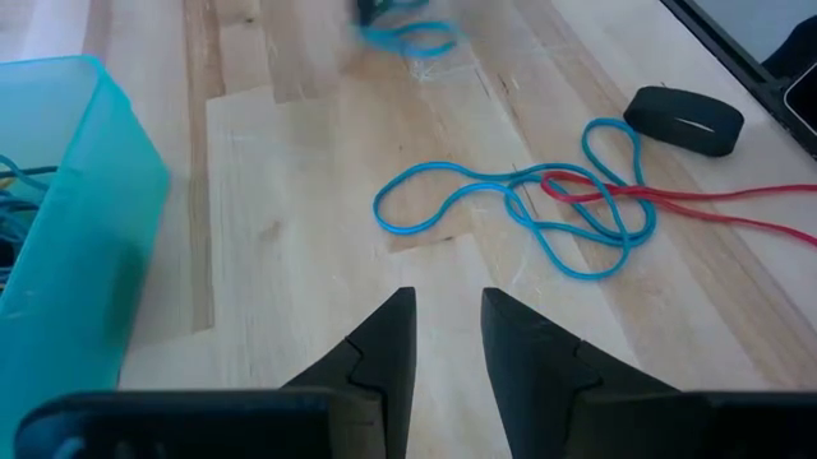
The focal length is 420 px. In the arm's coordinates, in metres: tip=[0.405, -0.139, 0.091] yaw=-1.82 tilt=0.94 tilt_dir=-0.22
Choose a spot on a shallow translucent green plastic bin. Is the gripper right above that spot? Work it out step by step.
Shallow translucent green plastic bin: pixel (67, 259)
Where the gripper would land: (443, 382)
Error right in the image ~ -0.143 m
Error up in the image ~ 0.033 m
Image right, in the arm's axes = (cos(yaw), sin(yaw)) = (cos(-1.82), sin(-1.82)) = (-0.247, -0.969)
Image up, in the arm's axes = (-sin(yaw), cos(yaw)) = (0.969, -0.247)
Move = error right * image right + error up * image up = -0.143 * (-0.247, -0.969) + 0.033 * (0.969, -0.247) = (0.067, 0.130) m
Target = tip + move = (0.405, -0.139) + (0.067, 0.130) = (0.472, -0.009) m
Distance to move = sqrt(0.067**2 + 0.130**2) = 0.146 m
Lined up (within 0.02 m)? 0.146 >= 0.02, so no
